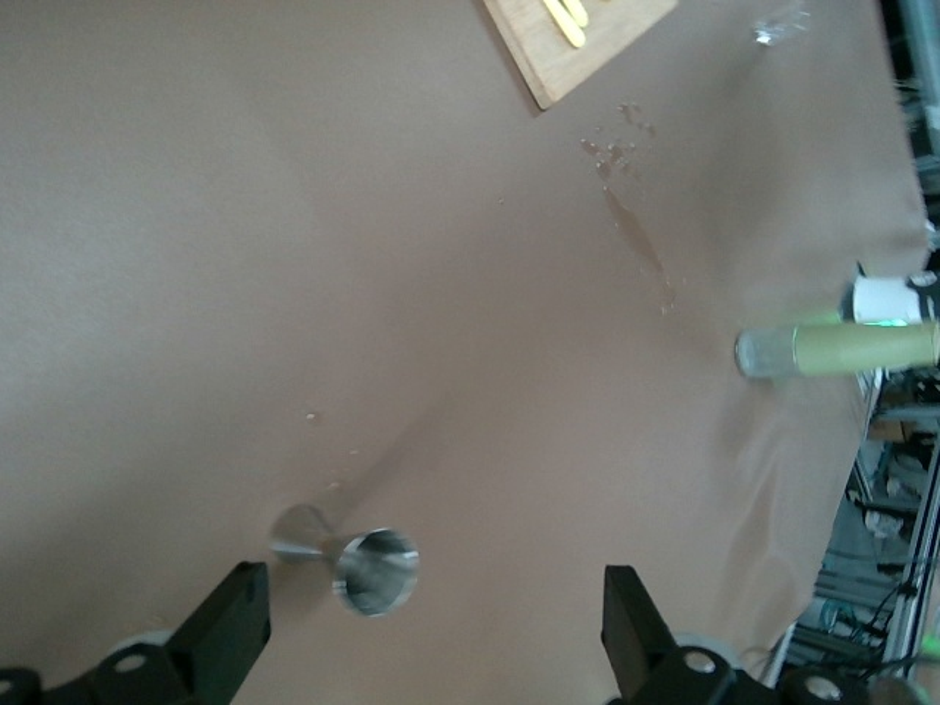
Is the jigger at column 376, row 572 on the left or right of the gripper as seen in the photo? Left
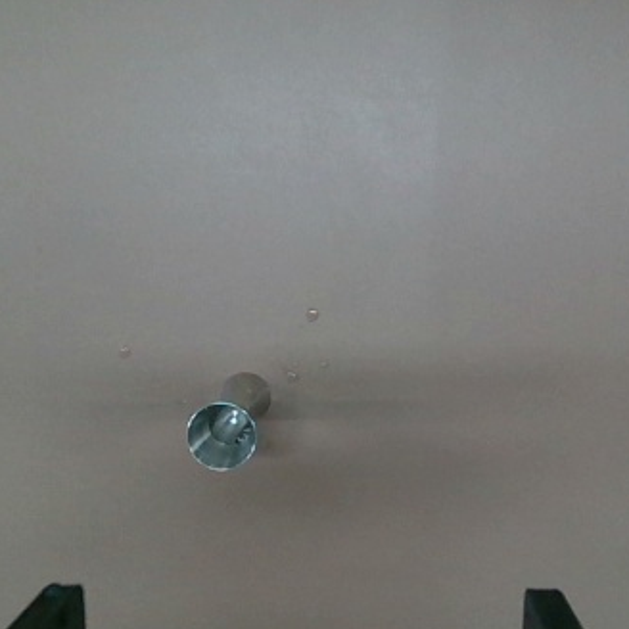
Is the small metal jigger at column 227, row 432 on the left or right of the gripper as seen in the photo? Left
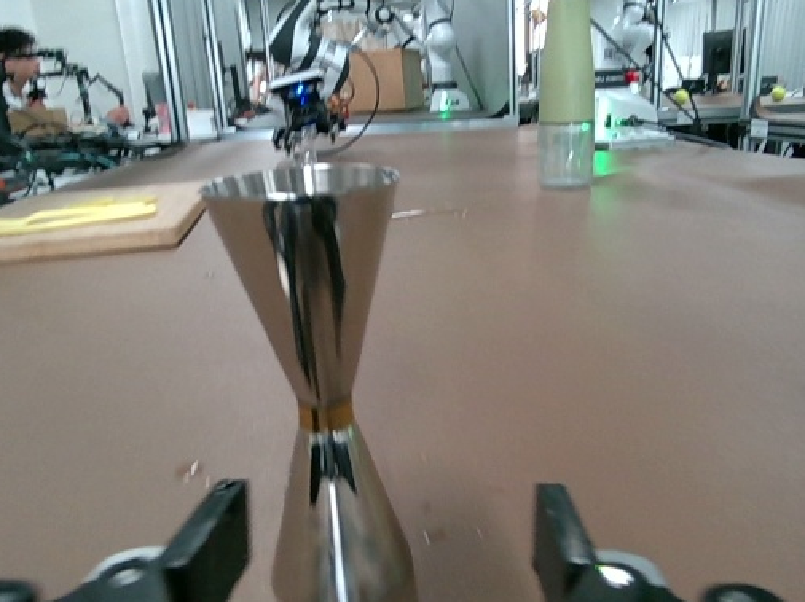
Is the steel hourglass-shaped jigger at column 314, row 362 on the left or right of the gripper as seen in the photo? Left
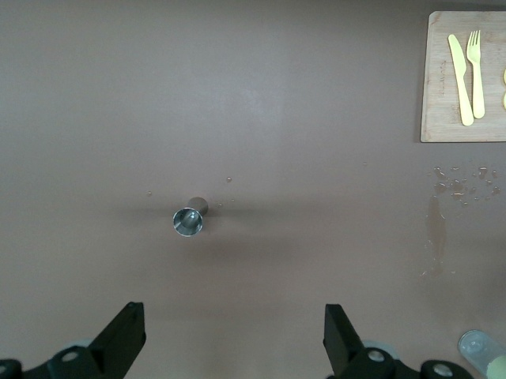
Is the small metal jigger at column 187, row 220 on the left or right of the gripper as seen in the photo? Left
